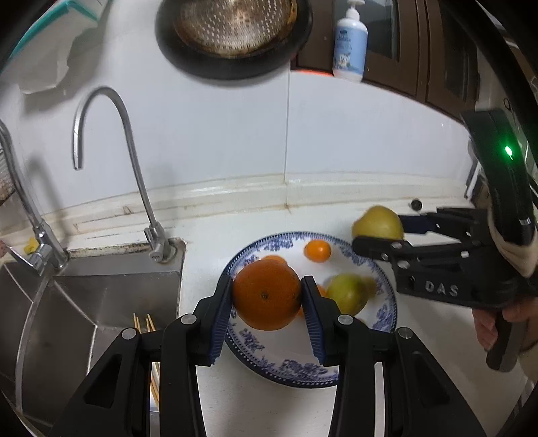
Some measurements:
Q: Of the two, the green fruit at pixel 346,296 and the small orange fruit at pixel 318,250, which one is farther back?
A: small orange fruit
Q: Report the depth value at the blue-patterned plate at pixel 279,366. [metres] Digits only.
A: 0.161
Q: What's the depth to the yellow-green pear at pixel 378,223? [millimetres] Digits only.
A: 153
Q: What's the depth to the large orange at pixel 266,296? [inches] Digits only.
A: 3.9
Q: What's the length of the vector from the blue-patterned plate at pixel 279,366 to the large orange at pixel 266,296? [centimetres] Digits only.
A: 11.4
